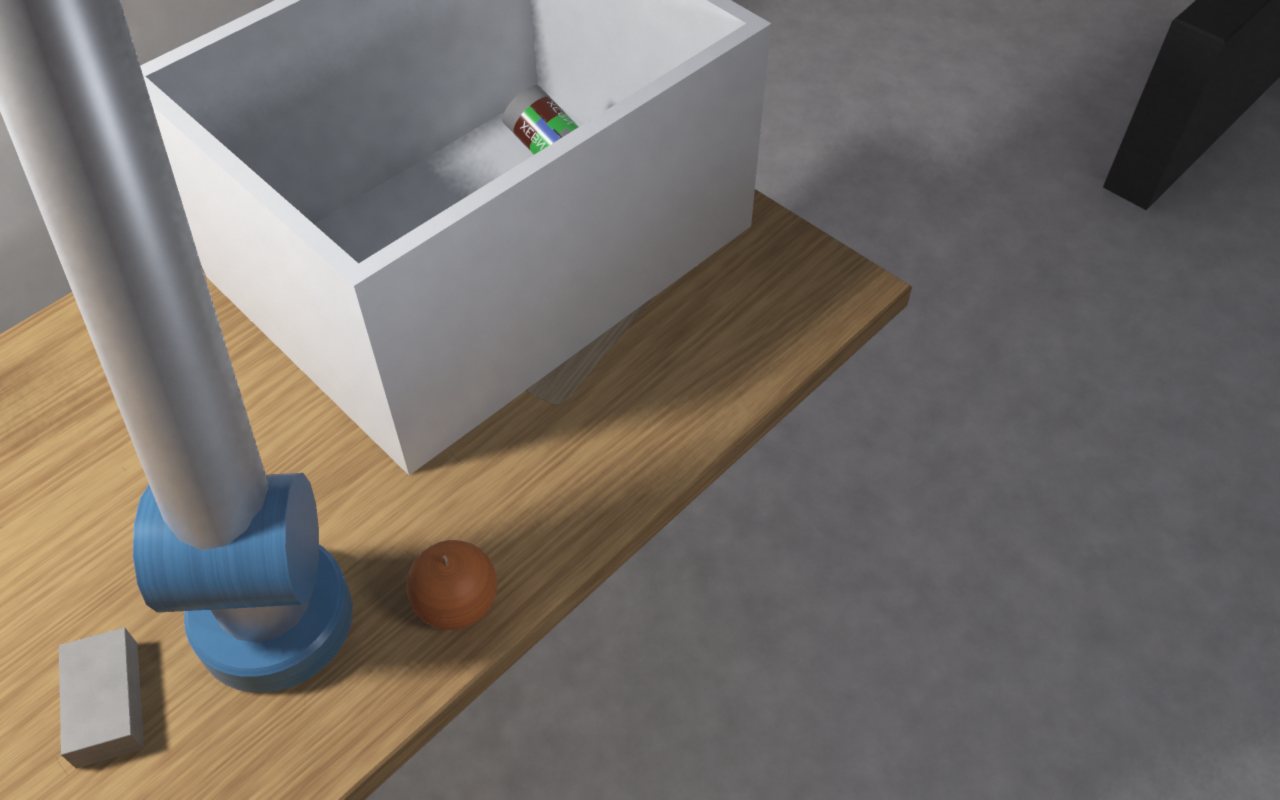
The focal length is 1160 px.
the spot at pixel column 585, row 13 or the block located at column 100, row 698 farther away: The spot at pixel column 585, row 13
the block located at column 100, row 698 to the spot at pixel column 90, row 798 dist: 6.4 cm
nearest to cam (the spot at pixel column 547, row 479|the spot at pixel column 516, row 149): The spot at pixel column 547, row 479
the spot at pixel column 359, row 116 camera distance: 105.1 cm
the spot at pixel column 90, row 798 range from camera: 76.7 cm
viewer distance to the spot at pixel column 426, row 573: 80.4 cm
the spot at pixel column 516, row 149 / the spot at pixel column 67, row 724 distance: 65.2 cm
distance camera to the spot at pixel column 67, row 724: 77.1 cm
